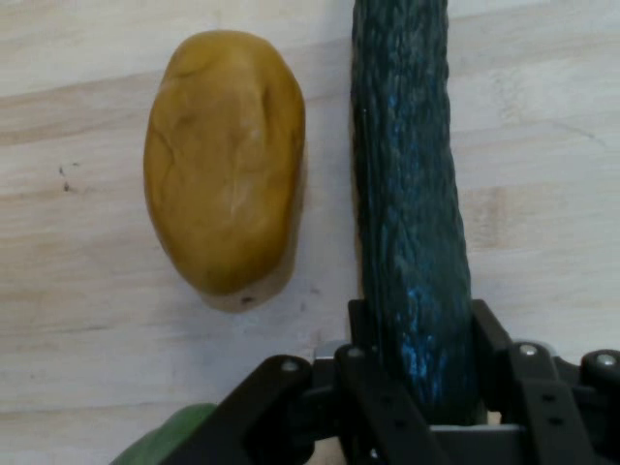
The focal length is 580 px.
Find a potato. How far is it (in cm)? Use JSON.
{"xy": [225, 160], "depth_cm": 18.7}
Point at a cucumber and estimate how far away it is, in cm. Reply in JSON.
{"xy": [412, 194], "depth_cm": 16.1}
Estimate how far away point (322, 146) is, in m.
0.24
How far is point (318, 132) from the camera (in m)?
0.24
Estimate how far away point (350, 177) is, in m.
0.23
